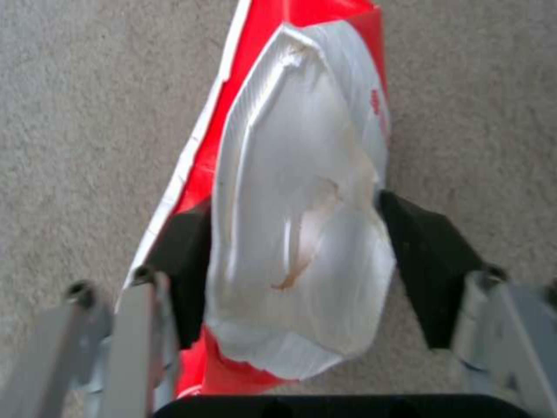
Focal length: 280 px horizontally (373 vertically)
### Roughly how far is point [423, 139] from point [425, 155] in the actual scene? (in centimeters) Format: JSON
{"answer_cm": 0.7}

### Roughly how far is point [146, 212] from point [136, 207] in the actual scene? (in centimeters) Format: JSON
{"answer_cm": 0.6}

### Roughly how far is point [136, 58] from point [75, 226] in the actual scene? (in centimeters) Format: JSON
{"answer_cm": 7.3}

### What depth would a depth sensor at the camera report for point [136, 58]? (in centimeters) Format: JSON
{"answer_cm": 15.0}

